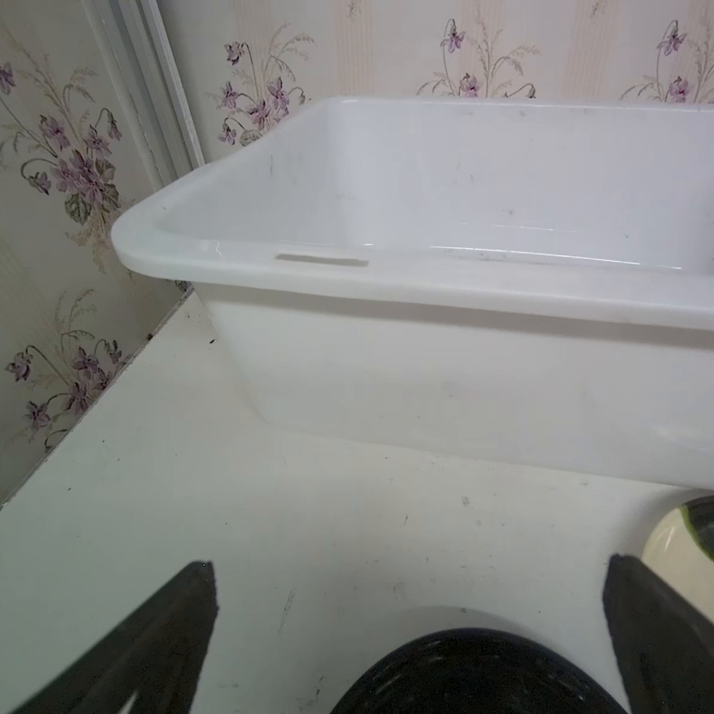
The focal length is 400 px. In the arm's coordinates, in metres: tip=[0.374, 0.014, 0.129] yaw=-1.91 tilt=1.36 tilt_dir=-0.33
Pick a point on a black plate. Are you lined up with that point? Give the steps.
Black plate: pixel (463, 670)
Where the gripper would land if it went straight down: (419, 708)
Gap right in the picture ≈ 0.018 m
Gap up in the picture ≈ 0.012 m
Picture right, in the arm's axes = (cos(yaw), sin(yaw)) = (cos(-1.91), sin(-1.91)) = (-0.333, -0.943)
Picture up, in the arm's axes = (-sin(yaw), cos(yaw)) = (0.943, -0.333)
Move = gap right * picture right + gap up * picture up = 0.018 * (-0.333, -0.943) + 0.012 * (0.943, -0.333) = (0.005, -0.021) m
Goal = tip + move = (0.374, 0.014) + (0.005, -0.021) = (0.379, -0.007) m
Length of the move = sqrt(0.005^2 + (-0.021)^2) = 0.022 m
Lined up (within 0.02 m)? 0.022 >= 0.02, so no
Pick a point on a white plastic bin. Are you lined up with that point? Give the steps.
White plastic bin: pixel (653, 293)
Where the gripper would land if it went straight down: (419, 708)
Gap right in the picture ≈ 0.084 m
Gap up in the picture ≈ 0.076 m
Picture right, in the arm's axes = (cos(yaw), sin(yaw)) = (cos(-1.91), sin(-1.91)) = (-0.333, -0.943)
Picture up, in the arm's axes = (-sin(yaw), cos(yaw)) = (0.943, -0.333)
Move = gap right * picture right + gap up * picture up = 0.084 * (-0.333, -0.943) + 0.076 * (0.943, -0.333) = (0.044, -0.105) m
Goal = tip + move = (0.374, 0.014) + (0.044, -0.105) = (0.418, -0.091) m
Length of the move = sqrt(0.044^2 + (-0.105)^2) = 0.114 m
Lined up (within 0.02 m)? 0.114 >= 0.02, so no
